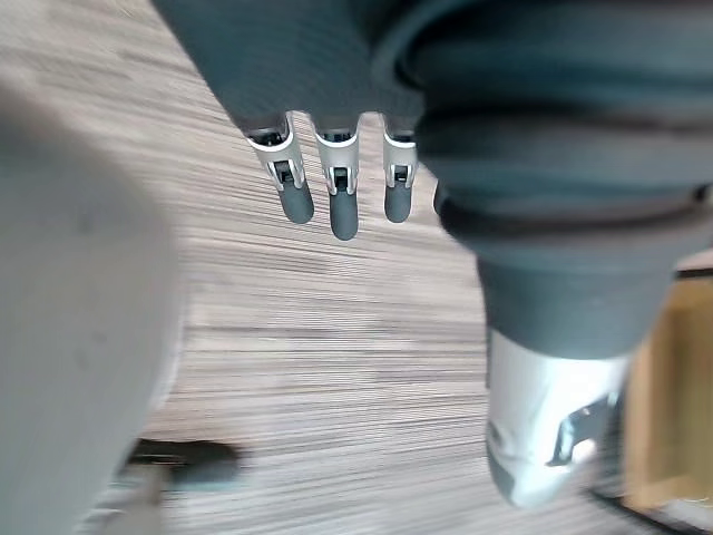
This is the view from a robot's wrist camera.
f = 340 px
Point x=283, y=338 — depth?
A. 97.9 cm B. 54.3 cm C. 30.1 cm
B. 54.3 cm
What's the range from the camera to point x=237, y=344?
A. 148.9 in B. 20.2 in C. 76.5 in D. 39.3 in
B. 20.2 in
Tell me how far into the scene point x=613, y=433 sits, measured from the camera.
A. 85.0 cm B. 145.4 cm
A. 85.0 cm
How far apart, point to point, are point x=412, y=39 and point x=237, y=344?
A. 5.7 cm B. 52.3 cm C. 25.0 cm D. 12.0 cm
B. 52.3 cm
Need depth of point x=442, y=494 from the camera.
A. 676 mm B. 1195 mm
A. 676 mm
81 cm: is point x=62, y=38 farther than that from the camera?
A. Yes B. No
B. No
